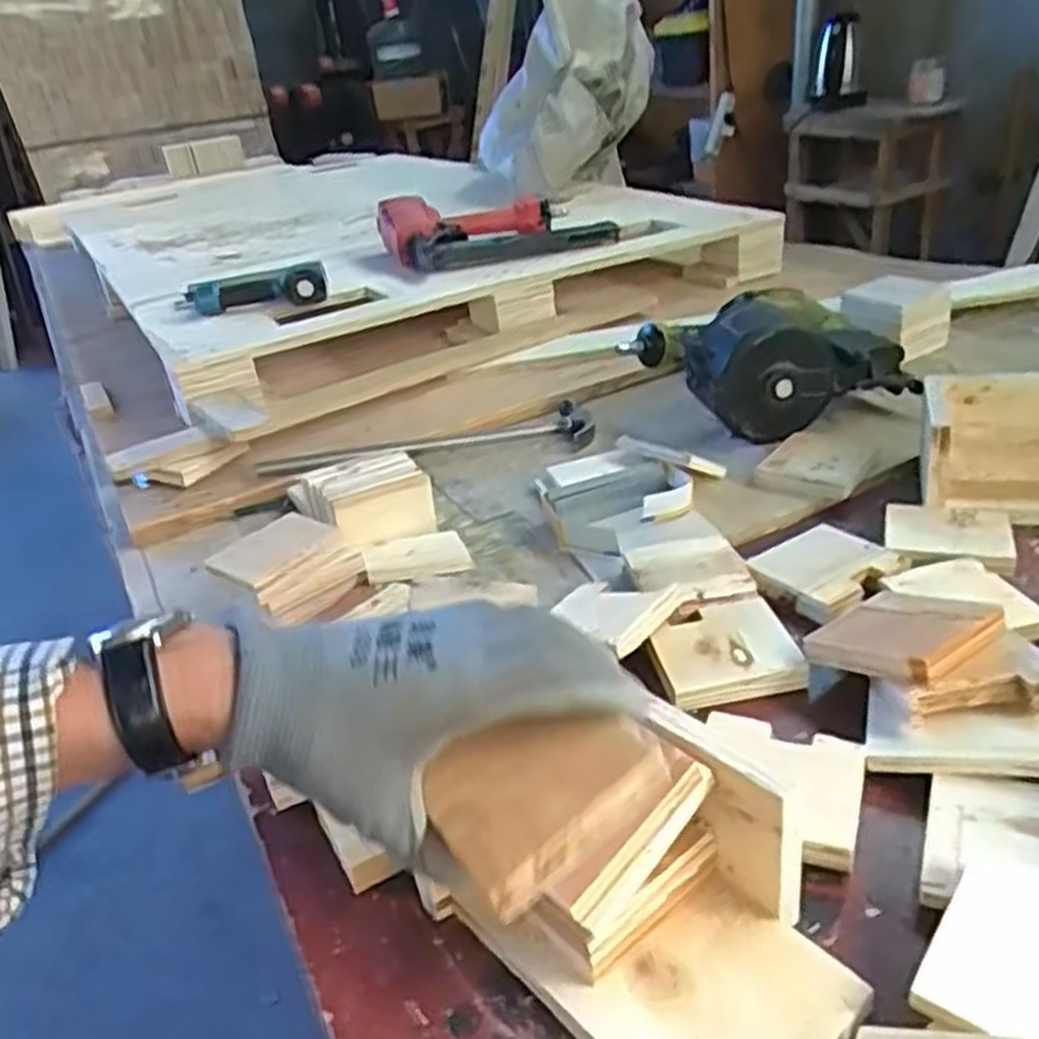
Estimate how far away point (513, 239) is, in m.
1.286
